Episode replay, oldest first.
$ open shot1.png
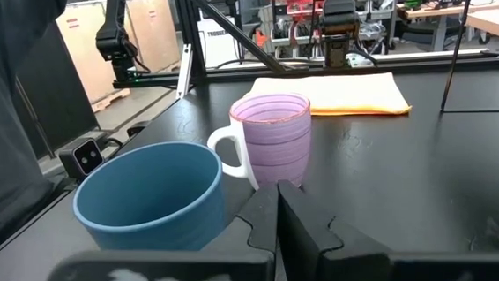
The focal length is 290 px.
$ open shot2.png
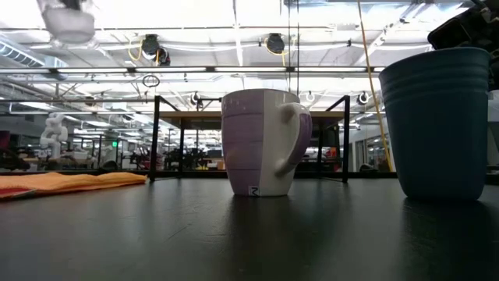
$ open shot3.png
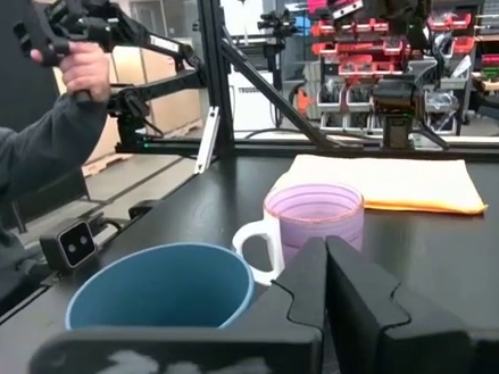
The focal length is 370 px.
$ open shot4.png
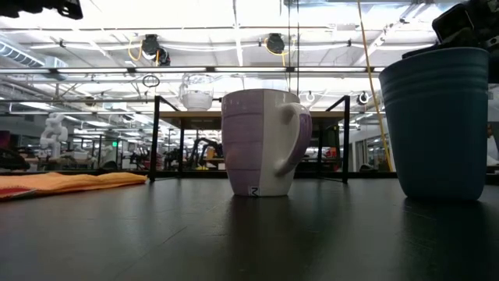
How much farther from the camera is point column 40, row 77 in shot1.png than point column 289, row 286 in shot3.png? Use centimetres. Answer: 204.9
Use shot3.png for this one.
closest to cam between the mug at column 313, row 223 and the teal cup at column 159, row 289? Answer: teal cup
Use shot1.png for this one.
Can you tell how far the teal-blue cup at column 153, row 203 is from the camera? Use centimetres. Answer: 21.0
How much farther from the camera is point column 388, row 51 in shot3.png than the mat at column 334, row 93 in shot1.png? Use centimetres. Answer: 154.5
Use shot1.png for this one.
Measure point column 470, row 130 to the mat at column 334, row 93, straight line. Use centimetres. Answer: 22.5
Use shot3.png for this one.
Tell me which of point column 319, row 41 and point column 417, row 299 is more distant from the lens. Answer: point column 319, row 41
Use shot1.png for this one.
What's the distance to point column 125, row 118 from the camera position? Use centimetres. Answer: 283.1
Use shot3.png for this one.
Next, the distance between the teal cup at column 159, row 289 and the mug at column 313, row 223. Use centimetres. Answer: 11.9
